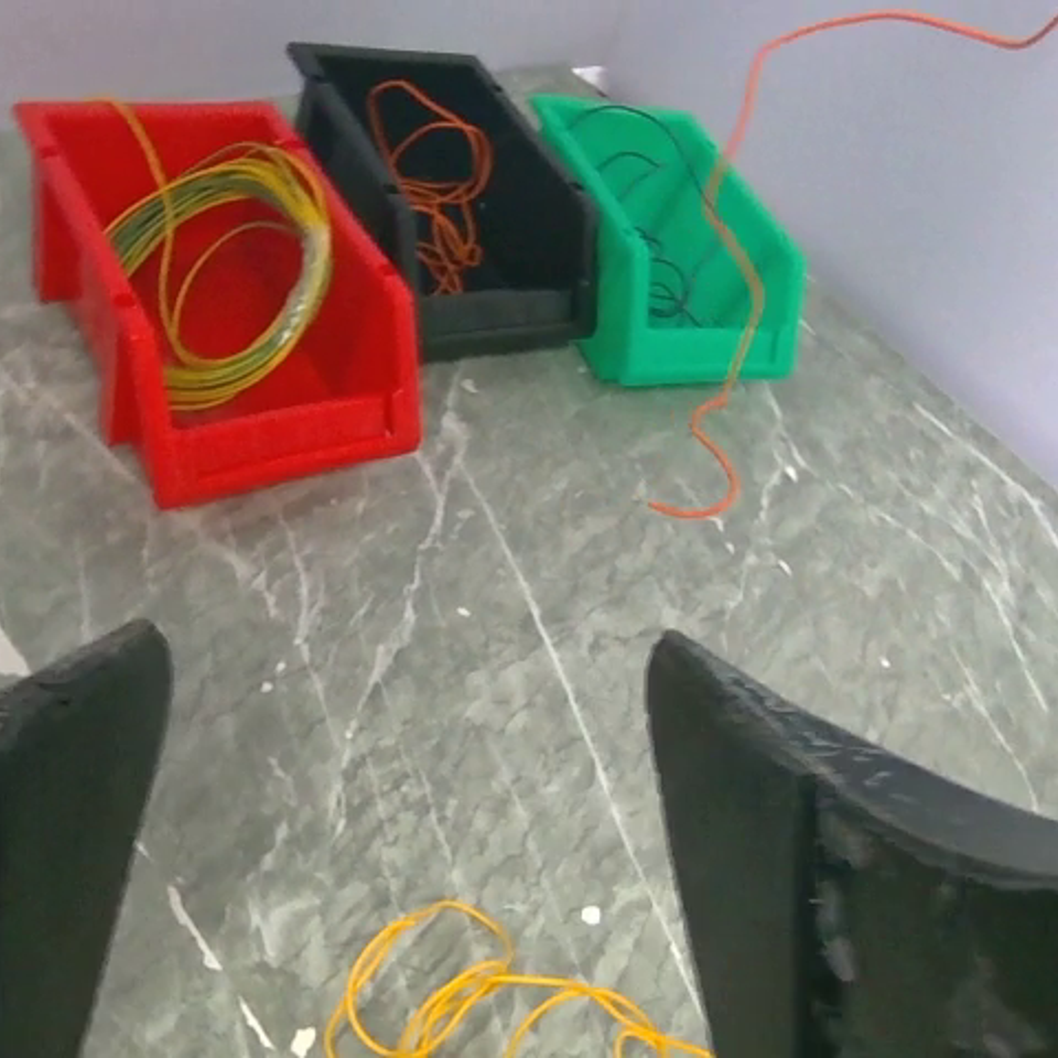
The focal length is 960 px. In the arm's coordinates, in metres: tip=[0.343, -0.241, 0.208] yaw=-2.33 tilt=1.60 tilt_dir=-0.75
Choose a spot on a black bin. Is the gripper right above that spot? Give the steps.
Black bin: at (519, 307)
Going straight down, the gripper lands at: (233, 989)
Error right in the picture ≈ 0.090 m
Error up in the picture ≈ 0.322 m
Picture right, in the arm's axes = (cos(yaw), sin(yaw)) = (cos(-2.33), sin(-2.33)) = (-0.688, -0.725)
Picture up, in the arm's axes = (-sin(yaw), cos(yaw)) = (0.725, -0.688)
Move = error right × picture right + error up × picture up = 0.090 × (-0.688, -0.725) + 0.322 × (0.725, -0.688) = (0.172, -0.287) m
Target = tip + move = (0.343, -0.241) + (0.172, -0.287) = (0.515, -0.528) m
Distance to move = √(0.172² + (-0.287)²) = 0.335 m
Lined up (within 0.02 m)? 0.335 ≥ 0.02, so no
